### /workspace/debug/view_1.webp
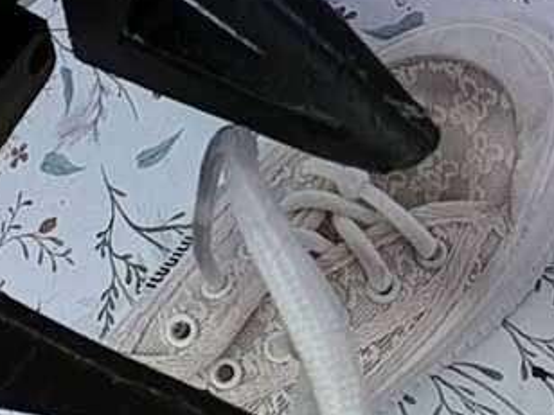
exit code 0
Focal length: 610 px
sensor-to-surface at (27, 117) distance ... 32.4 centimetres
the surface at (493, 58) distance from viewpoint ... 17.5 centimetres
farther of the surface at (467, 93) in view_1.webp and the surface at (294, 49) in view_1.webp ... The surface at (467, 93) in view_1.webp
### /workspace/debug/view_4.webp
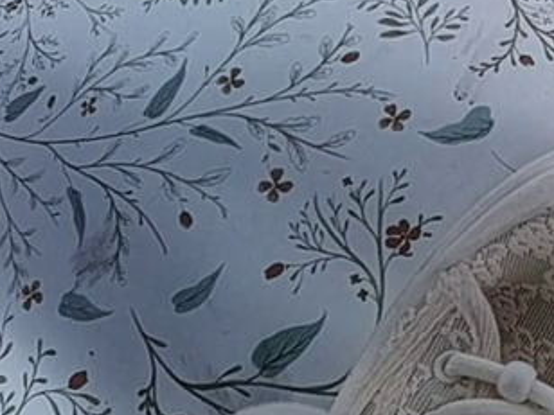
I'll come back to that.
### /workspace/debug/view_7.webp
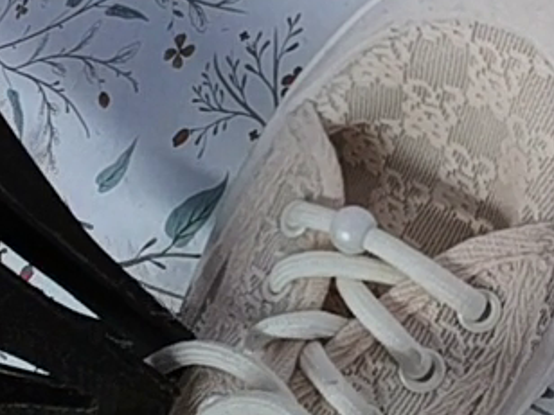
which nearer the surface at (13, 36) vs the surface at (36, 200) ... The surface at (36, 200)
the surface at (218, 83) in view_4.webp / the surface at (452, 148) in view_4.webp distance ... 11.6 centimetres
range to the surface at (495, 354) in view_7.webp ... 11.2 centimetres
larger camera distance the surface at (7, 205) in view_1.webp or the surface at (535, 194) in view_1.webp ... The surface at (7, 205) in view_1.webp
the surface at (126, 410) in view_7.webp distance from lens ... 12.4 centimetres
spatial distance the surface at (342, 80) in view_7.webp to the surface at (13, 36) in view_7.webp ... 23.1 centimetres
